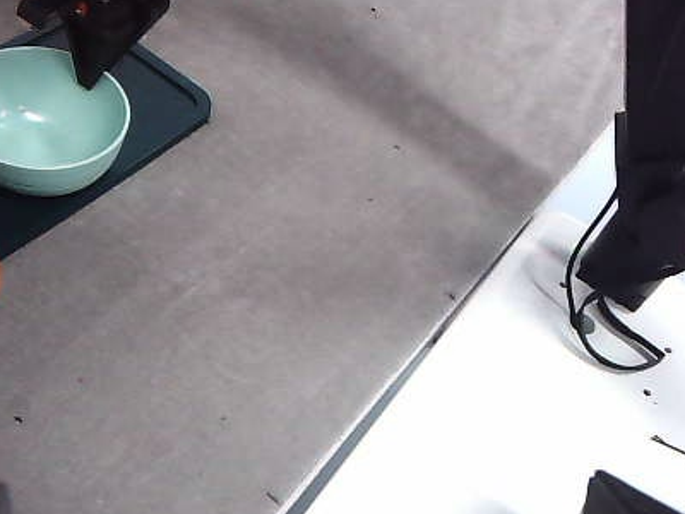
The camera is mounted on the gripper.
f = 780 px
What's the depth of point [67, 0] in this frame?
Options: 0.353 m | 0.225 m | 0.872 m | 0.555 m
0.555 m
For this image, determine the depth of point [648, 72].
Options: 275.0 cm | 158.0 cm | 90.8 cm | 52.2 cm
52.2 cm
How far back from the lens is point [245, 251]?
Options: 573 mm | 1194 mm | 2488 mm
573 mm
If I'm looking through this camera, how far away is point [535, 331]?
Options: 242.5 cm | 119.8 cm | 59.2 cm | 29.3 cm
59.2 cm
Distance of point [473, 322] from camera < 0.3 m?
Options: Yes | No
No
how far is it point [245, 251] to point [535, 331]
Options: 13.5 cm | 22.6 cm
22.6 cm
